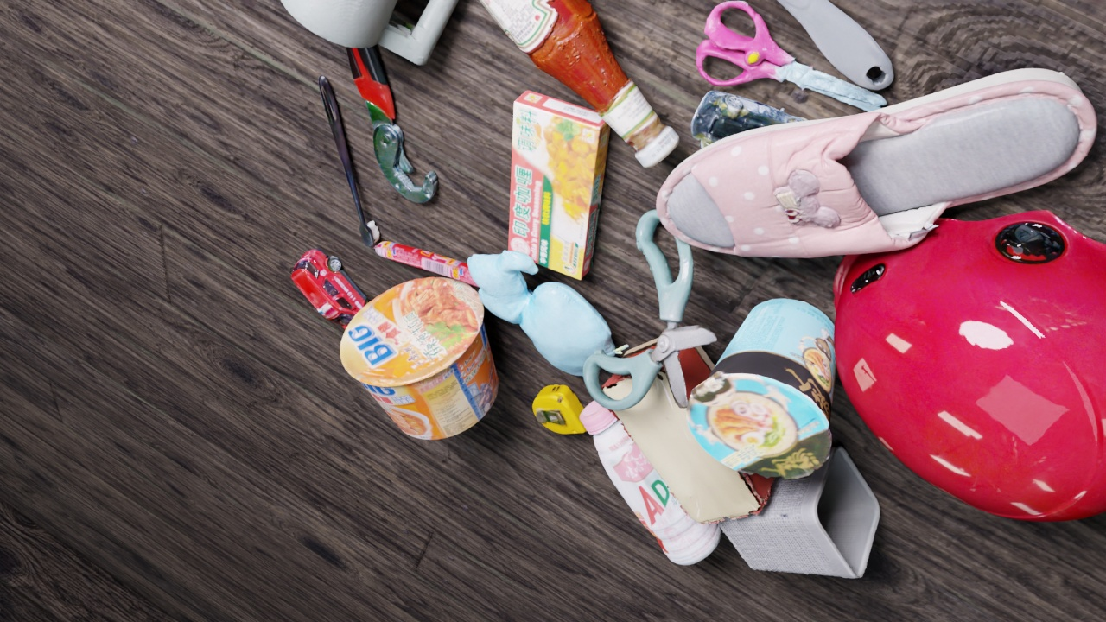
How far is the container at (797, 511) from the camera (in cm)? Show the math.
Opposite edges: (751, 568), (871, 489)
True size parallel to the image plane: about 13.5 cm
Apparent size = sqrt((871 - 751)^2 + (568 - 489)^2) = 144 px
Focal length: about 790 px
Depth = focal length * true size / apparent size = 790 * 13.5 / 144 = 74.1 cm
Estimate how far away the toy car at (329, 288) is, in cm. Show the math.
Opposite edges: (302, 255), (354, 315)
True size parallel to the image plane: about 9.1 cm
Apparent size = sqrt((354 - 302)^2 + (315 - 255)^2) = 79 px
Depth = focal length * true size / apparent size = 790 * 9.1 / 79 = 91.0 cm
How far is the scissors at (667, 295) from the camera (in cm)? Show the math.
Opposite edges: (681, 240), (617, 411)
True size parallel to the image plane: about 15.1 cm
Apparent size = sqrt((681 - 617)^2 + (411 - 240)^2) = 183 px
Depth = focal length * true size / apparent size = 790 * 15.1 / 183 = 65.2 cm
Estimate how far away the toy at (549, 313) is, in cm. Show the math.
Opposite edges: (472, 254), (590, 356)
True size parallel to the image plane: about 14.8 cm
Apparent size = sqrt((590 - 472)^2 + (356 - 254)^2) = 156 px
Depth = focal length * true size / apparent size = 790 * 14.8 / 156 = 74.9 cm
